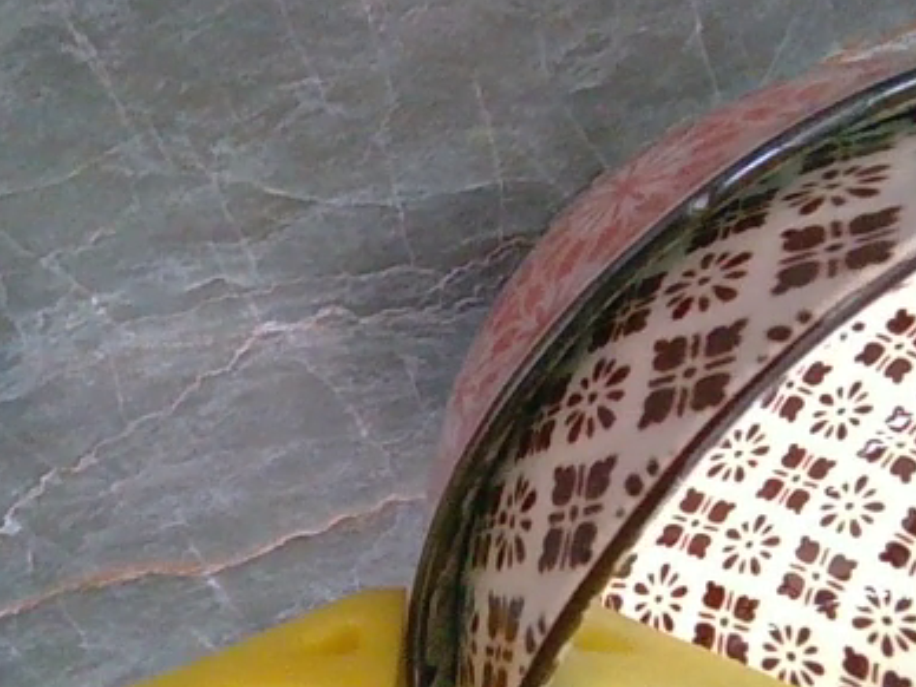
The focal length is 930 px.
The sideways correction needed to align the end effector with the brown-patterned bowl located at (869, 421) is 2 in right.
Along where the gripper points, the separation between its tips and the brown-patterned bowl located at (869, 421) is 2 in.
